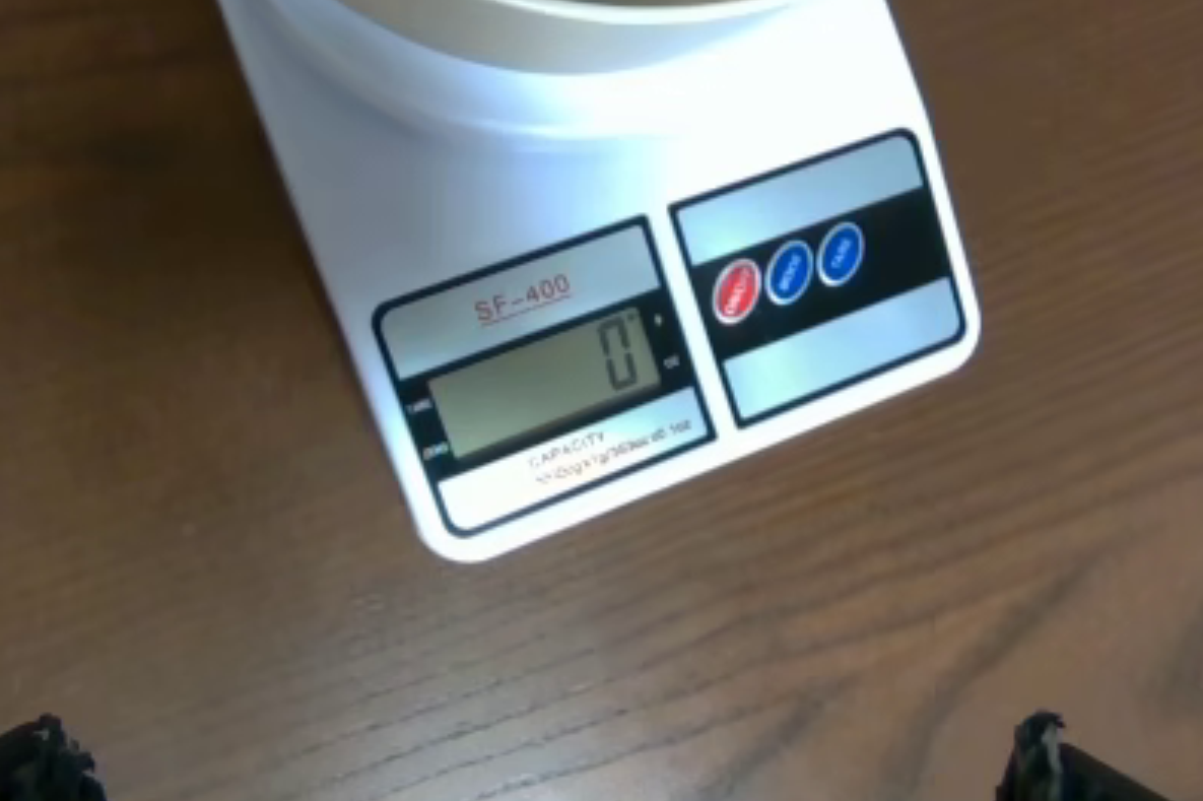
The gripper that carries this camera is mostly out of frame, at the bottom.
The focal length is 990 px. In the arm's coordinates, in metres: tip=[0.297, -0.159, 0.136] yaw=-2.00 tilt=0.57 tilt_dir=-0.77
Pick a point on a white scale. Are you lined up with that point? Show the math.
White scale: at (644, 251)
Going straight down, the gripper lands at: (423, 633)
Error right in the image ≈ 0.046 m
Error up in the image ≈ 0.088 m
Image right, in the arm's axes = (cos(yaw), sin(yaw)) = (cos(-2.00), sin(-2.00)) = (-0.416, -0.909)
Image up, in the arm's axes = (-sin(yaw), cos(yaw)) = (0.909, -0.416)
Move = error right × image right + error up × image up = 0.046 × (-0.416, -0.909) + 0.088 × (0.909, -0.416) = (0.061, -0.078) m
New position = tip + move = (0.297, -0.159) + (0.061, -0.078) = (0.358, -0.237) m
Length of the move = √(0.061² + (-0.078)²) = 0.099 m
Lined up (within 0.02 m)? 0.099 ≥ 0.02, so no
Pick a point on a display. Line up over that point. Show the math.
Display: at (549, 382)
Going straight down, the gripper lands at: (423, 633)
Error right in the image ≈ 0.025 m
Error up in the image ≈ 0.058 m
Image right, in the arm's axes = (cos(yaw), sin(yaw)) = (cos(-2.00), sin(-2.00)) = (-0.416, -0.909)
Image up, in the arm's axes = (-sin(yaw), cos(yaw)) = (0.909, -0.416)
Move = error right × image right + error up × image up = 0.025 × (-0.416, -0.909) + 0.058 × (0.909, -0.416) = (0.042, -0.047) m
New position = tip + move = (0.297, -0.159) + (0.042, -0.047) = (0.339, -0.206) m
Length of the move = √(0.042² + (-0.047)²) = 0.063 m
Lined up before moving (within 0.02 m)? 0.063 ≥ 0.02, so no
